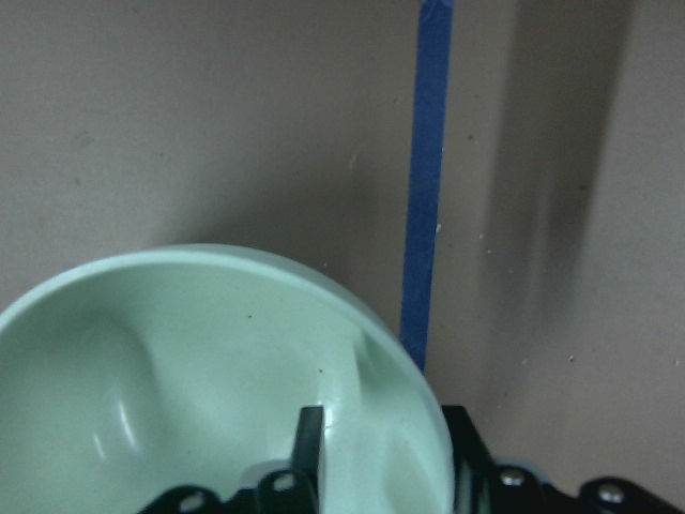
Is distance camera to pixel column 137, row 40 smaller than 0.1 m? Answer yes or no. no
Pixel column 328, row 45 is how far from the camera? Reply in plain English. In camera coordinates, pixel column 328, row 45 has a depth of 0.147 m.
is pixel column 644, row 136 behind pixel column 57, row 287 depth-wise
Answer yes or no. yes
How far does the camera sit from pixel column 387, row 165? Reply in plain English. Pixel column 387, row 165 appears at a camera distance of 0.158 m.
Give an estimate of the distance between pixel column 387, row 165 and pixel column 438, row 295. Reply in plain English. Pixel column 387, row 165 and pixel column 438, row 295 sit about 0.048 m from each other.
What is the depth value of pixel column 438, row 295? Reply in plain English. The distance from the camera to pixel column 438, row 295 comes out to 0.170 m.
